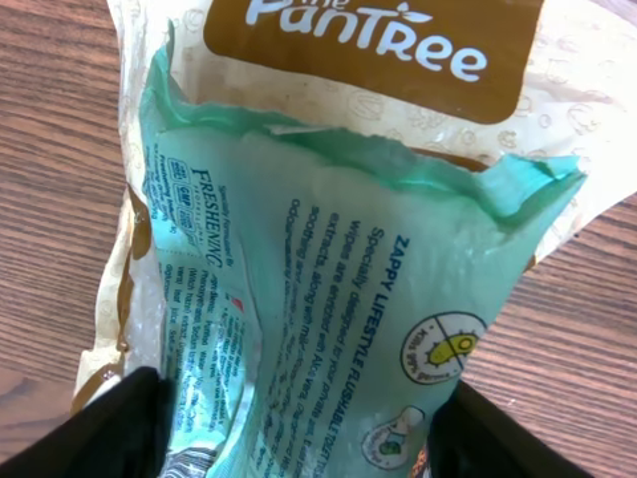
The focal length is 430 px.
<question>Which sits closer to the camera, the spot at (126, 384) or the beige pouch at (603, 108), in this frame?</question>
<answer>The spot at (126, 384)</answer>
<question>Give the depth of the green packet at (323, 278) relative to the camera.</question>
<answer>0.070 meters</answer>
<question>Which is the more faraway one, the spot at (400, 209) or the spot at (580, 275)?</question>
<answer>The spot at (580, 275)</answer>
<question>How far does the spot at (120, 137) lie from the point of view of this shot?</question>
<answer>0.135 meters</answer>
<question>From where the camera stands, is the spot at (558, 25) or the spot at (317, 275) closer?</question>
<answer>The spot at (317, 275)</answer>
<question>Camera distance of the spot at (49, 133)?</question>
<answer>0.140 meters</answer>
